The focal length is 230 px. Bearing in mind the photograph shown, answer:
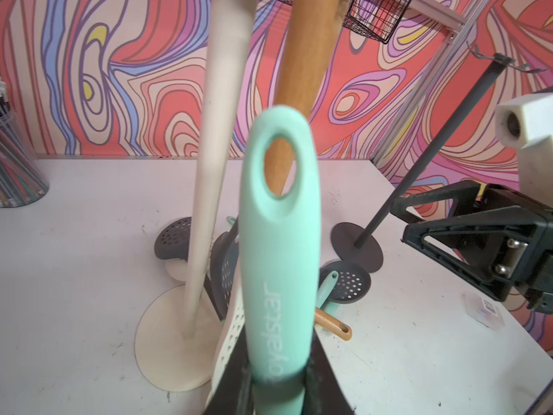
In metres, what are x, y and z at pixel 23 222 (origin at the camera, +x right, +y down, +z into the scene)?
(-0.425, 0.024, 0.383)

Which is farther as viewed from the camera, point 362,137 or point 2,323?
point 362,137

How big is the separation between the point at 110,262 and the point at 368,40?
77.4cm

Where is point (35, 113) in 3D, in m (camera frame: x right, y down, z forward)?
(-0.481, -0.175, 0.452)

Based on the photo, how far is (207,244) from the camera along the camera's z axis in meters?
0.199

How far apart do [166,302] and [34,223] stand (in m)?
0.264

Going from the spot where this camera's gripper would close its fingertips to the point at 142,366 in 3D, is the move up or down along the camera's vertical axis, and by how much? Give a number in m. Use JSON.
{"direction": "down", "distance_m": 0.149}

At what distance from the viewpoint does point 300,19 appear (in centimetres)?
7.9

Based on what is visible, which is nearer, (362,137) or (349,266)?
(349,266)

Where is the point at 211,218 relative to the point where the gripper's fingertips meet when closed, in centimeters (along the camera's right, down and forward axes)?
(-4.8, -4.2, 8.0)

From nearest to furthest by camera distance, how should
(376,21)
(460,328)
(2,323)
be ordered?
(2,323) → (460,328) → (376,21)

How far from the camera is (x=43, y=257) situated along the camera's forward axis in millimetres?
358

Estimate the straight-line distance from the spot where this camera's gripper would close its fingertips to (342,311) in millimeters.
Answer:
405

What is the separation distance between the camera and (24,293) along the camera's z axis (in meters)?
0.322

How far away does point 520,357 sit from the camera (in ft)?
1.676

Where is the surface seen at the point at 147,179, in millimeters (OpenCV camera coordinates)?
(-297, -60, 527)

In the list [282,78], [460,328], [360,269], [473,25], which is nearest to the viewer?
[282,78]

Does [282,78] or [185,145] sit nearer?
[282,78]

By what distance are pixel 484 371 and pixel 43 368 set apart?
0.723 metres

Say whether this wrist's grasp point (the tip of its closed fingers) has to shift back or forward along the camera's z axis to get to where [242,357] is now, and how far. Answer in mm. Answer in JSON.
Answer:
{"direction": "back", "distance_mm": 22}

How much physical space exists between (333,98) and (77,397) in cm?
79.9

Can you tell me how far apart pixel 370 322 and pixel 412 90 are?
2.434ft

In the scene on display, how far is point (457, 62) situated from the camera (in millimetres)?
714

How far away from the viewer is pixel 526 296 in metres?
0.178

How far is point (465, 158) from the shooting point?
71.0 cm

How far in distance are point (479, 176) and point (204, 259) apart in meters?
0.819

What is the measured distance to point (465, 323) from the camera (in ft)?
1.728
